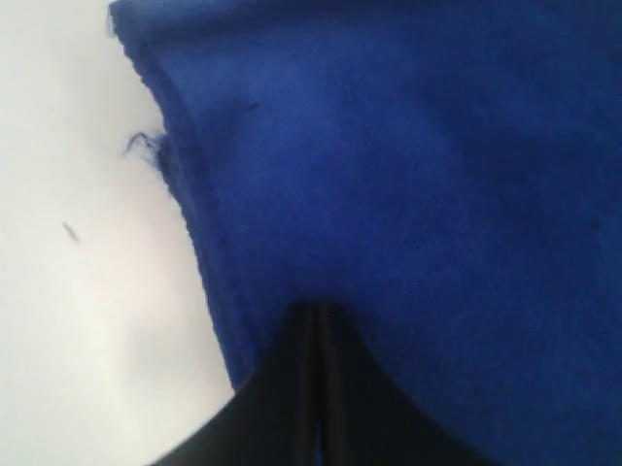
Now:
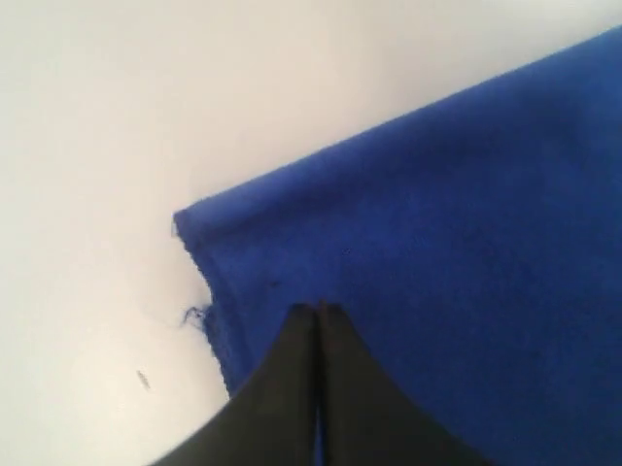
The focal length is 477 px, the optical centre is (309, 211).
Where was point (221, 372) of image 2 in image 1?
[182, 216]
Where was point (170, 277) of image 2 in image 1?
[110, 91]
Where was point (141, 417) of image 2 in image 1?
[79, 266]
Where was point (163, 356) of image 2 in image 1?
[105, 193]
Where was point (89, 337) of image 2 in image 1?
[7, 165]
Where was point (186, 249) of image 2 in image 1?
[125, 53]
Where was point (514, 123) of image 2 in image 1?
out of view
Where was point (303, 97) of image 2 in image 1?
out of view
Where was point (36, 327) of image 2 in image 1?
out of view
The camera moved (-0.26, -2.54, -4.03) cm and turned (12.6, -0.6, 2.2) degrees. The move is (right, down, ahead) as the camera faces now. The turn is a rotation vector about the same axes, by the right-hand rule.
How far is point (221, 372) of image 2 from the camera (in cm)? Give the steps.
In image 1: (182, 216)
Lens distortion: small
Corrected for the turn = (182, 216) rotated by (-12.6, 0.6, -2.2) degrees = (186, 328)
Disparity in y = 328 - 372 = -44 px
Pixels from centre = 328 - 211 = 117 px
Depth = (focal length * move down - pixels from centre * move ahead) / disparity = (477 * (-2.54) - 117 * (-4.03)) / (-44) = (-1211.58 - (-471.51)) / (-44) = -740.07 / (-44) = 16.8 cm
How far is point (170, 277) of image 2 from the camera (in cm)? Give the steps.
In image 1: (110, 91)
Lens distortion: small
Corrected for the turn = (110, 91) rotated by (-12.6, 0.6, -2.2) degrees = (119, 206)
Disparity in y = 206 - 277 = -71 px
Pixels from centre = 206 - 211 = -5 px
Depth = (focal length * move down - pixels from centre * move ahead) / disparity = (477 * (-2.54) - (-5) * (-4.03)) / (-71) = (-1211.58 - 20.15) / (-71) = -1231.73 / (-71) = 17.3 cm
